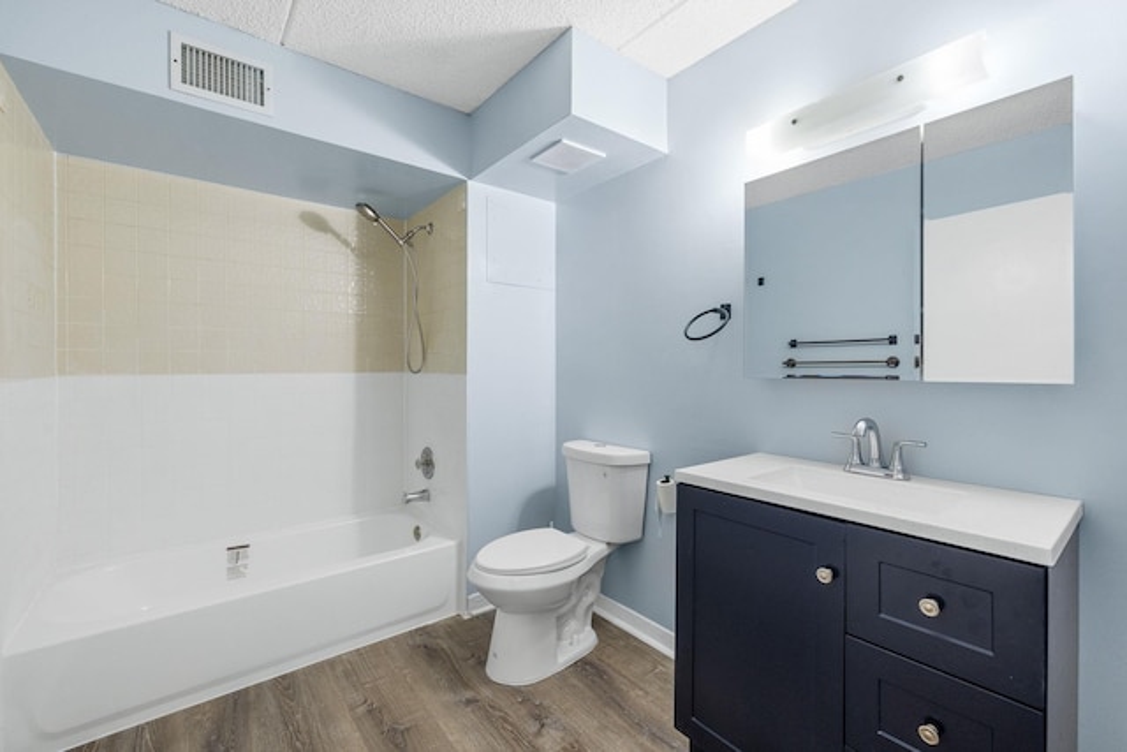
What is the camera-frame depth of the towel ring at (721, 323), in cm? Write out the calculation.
Opposite edges: (683, 336), (732, 311)
True size parallel to the image plane ≈ 20.0 cm
Apparent size = √((732 - 683)² + (336 - 311)²) = 55 px
Focal length ≈ 510 px
Depth = focal length × true size / apparent size = 510 × 20.0 / 55 = 185.5 cm
